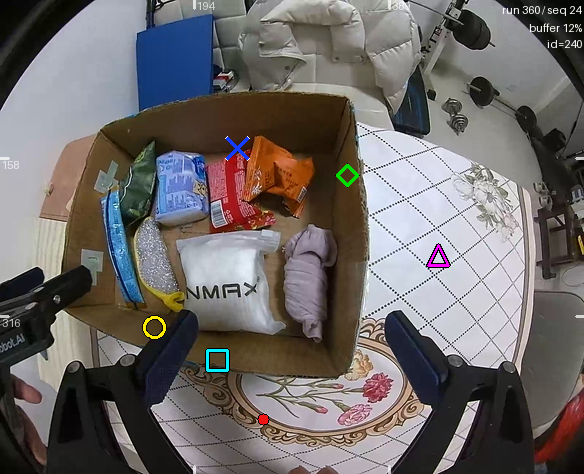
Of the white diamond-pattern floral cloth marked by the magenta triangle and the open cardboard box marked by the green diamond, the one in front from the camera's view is the open cardboard box.
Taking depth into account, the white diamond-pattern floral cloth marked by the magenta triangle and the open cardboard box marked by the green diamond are 18.0 cm apart.
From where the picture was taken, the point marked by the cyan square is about 15.4 cm away.
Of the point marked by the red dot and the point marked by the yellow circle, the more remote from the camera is the point marked by the red dot.
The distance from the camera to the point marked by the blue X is 27.2 cm.
